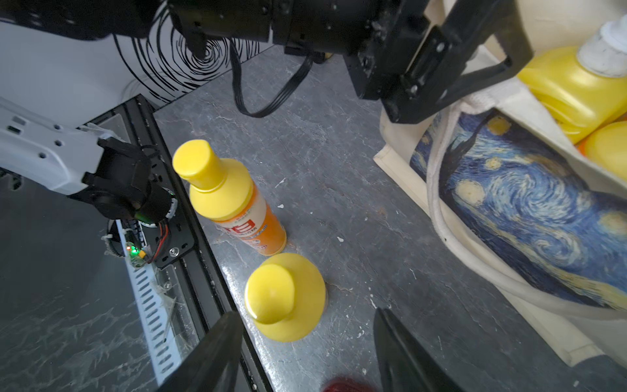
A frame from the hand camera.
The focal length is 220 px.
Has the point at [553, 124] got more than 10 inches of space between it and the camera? No.
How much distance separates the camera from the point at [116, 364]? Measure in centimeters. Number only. 31.9
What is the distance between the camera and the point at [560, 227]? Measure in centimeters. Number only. 19.9
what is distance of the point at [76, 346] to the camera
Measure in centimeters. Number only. 33.3
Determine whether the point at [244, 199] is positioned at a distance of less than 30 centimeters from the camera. Yes.
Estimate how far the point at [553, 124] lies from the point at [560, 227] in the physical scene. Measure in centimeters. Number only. 10.4
